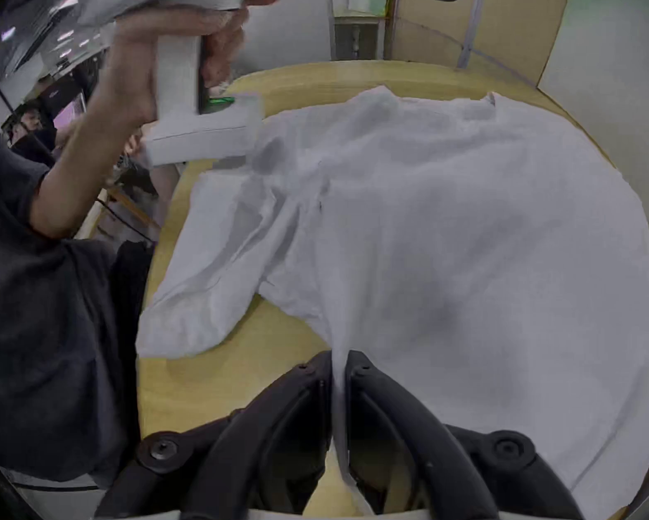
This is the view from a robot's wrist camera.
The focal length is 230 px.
<question>What's the 3D distance the spot at (x=373, y=209) to the spot at (x=135, y=283) in meters? No need to be exact.</question>
<answer>Approximately 0.33 meters.</answer>
<question>Camera-wise, the spot at (x=276, y=125) or the spot at (x=265, y=94), which is closer?</question>
<answer>The spot at (x=276, y=125).</answer>
<question>What's the distance to the spot at (x=436, y=375) from the camera position in meters? No need to be exact.</question>
<answer>Approximately 0.13 meters.</answer>
<question>Find the depth of the spot at (x=408, y=193). Use meters. No need to be exact.</question>
<answer>Approximately 0.17 meters.</answer>
<question>Compute the depth of the spot at (x=521, y=272) in camera coordinates. Use meters. No need to be exact.</question>
<answer>Approximately 0.15 meters.</answer>
<question>Is it the spot at (x=135, y=283) or the spot at (x=373, y=209) that's farther from the camera?</question>
<answer>The spot at (x=135, y=283).</answer>
